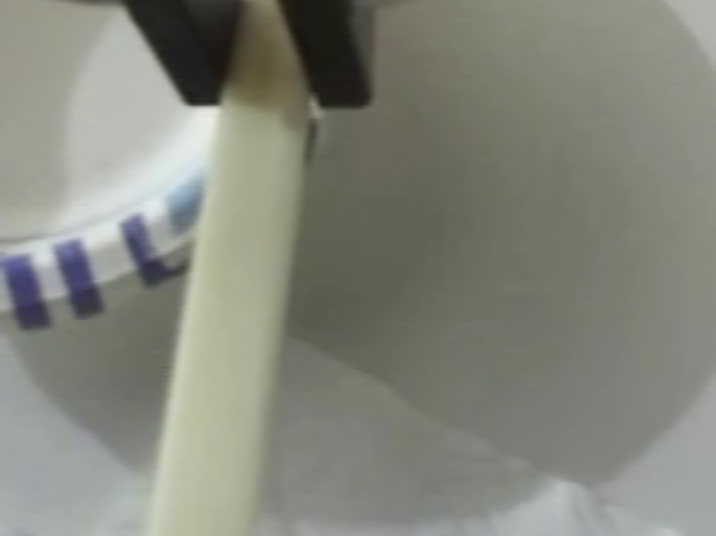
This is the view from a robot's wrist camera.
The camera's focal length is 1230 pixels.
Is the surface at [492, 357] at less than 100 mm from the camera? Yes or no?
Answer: No
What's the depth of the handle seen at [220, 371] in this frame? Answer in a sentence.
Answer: The depth is 149 mm.
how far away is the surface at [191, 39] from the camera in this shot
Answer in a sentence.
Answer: The surface at [191, 39] sits about 149 mm away.
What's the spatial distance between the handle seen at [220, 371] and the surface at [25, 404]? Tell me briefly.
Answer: Around 94 mm, point to point.
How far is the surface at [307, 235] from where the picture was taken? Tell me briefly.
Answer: 246 mm from the camera.
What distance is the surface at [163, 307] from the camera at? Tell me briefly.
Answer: Approximately 239 mm.
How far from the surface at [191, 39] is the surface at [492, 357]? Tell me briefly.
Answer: Roughly 109 mm.
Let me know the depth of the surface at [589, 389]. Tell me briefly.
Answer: 235 mm.
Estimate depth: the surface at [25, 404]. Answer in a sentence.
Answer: Its depth is about 232 mm.
